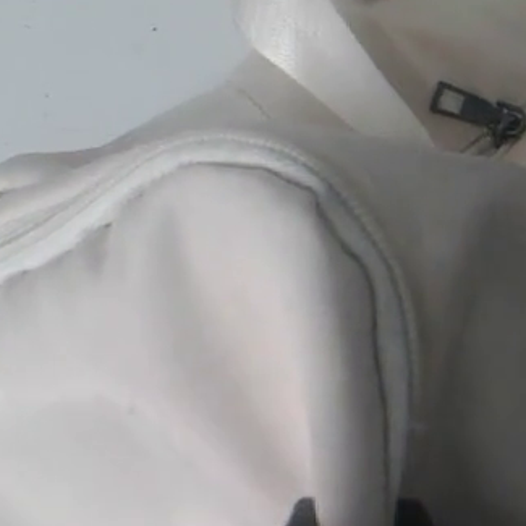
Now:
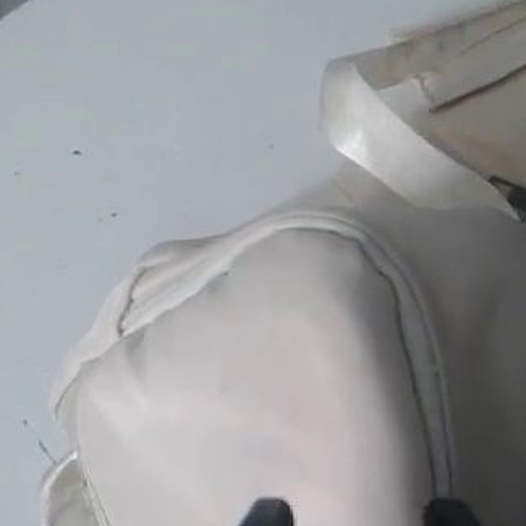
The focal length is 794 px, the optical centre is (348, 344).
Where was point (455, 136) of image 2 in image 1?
[395, 30]
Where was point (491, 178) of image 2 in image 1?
[438, 85]
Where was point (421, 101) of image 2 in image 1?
out of view
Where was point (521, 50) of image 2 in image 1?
out of view
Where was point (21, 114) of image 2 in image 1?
out of view
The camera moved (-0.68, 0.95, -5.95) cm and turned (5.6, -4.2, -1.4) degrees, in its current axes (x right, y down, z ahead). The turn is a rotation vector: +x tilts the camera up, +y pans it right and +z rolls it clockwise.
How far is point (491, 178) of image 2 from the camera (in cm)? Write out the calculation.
In image 1: (438, 85)
Lens distortion: small
With the camera's turn undone = (438, 85) rotated by (-5.6, 4.2, 1.4) degrees = (500, 169)
Disparity in x = 500 − 491 = 9 px, too small to triangulate
Estimated depth ≈ 34.1 cm
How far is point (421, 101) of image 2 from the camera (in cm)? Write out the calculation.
In image 1: out of view, so can't triangulate
Estimated depth ≈ 36.2 cm
